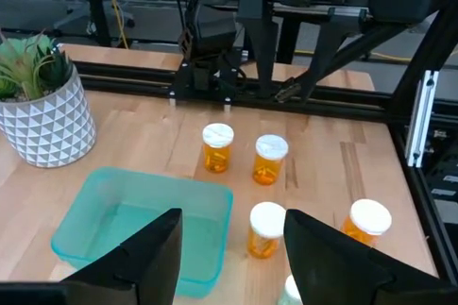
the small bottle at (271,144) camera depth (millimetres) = 435
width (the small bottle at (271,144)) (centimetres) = 4
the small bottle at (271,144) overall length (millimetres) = 75
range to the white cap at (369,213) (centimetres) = 36
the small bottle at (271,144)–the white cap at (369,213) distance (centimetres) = 15
